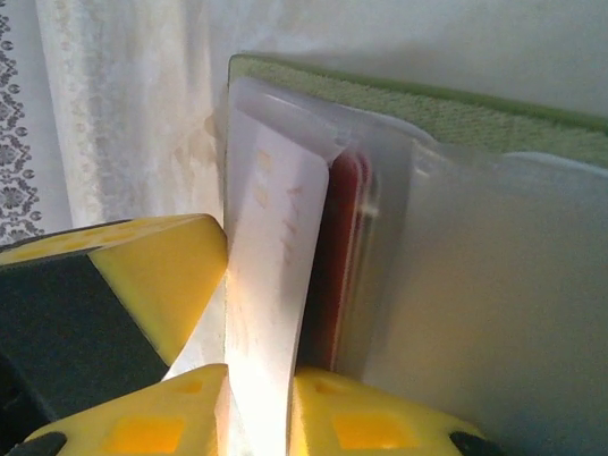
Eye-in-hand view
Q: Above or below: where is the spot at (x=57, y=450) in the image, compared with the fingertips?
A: below
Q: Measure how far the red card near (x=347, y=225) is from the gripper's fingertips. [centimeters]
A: ~3.8 centimetres
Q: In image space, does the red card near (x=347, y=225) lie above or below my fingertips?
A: above
